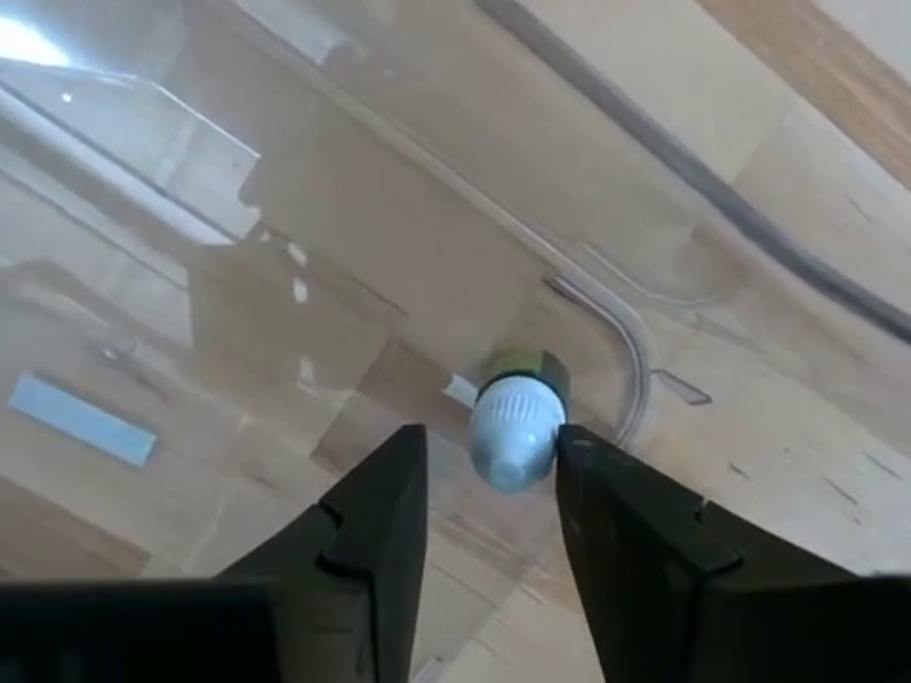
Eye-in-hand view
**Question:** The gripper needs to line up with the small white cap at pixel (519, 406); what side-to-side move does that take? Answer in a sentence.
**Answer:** The lateral move that lines the hand up with the small white cap at pixel (519, 406) is 0.4 cm right.

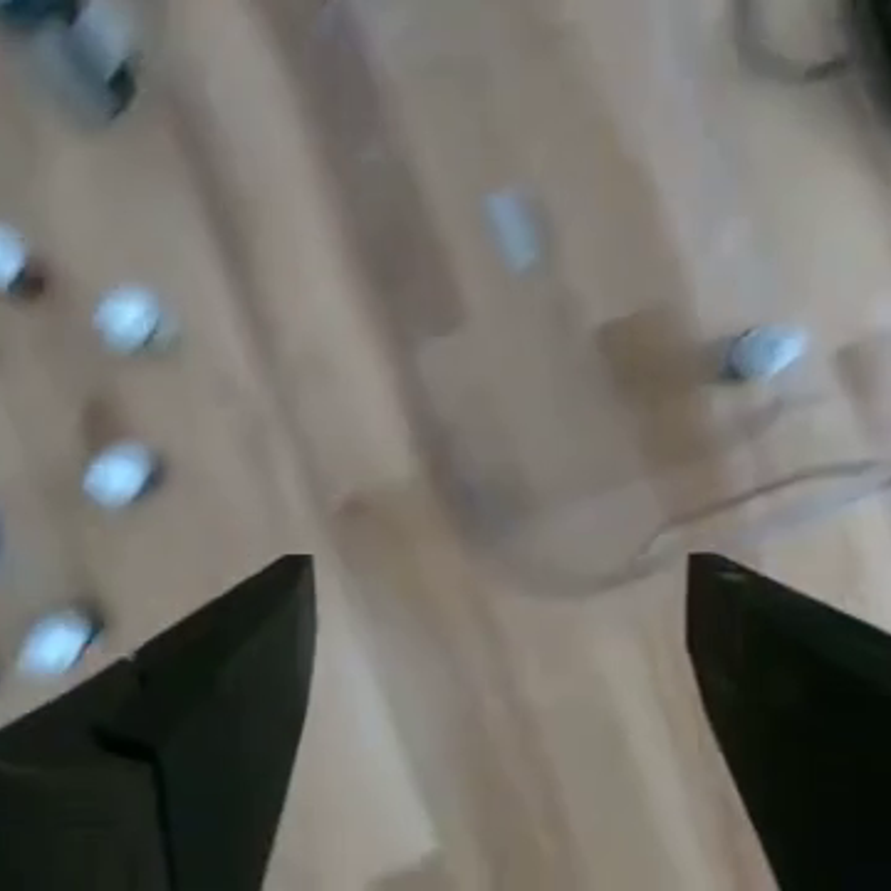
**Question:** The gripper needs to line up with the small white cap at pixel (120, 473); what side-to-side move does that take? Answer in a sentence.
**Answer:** The lateral move that lines the hand up with the small white cap at pixel (120, 473) is 11.9 cm left.

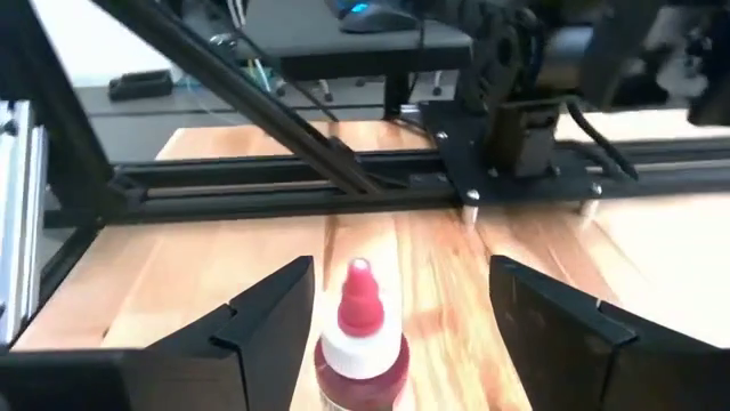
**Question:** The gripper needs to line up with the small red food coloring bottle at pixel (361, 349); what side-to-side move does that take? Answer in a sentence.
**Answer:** The lateral move that lines the hand up with the small red food coloring bottle at pixel (361, 349) is 1.4 cm left.

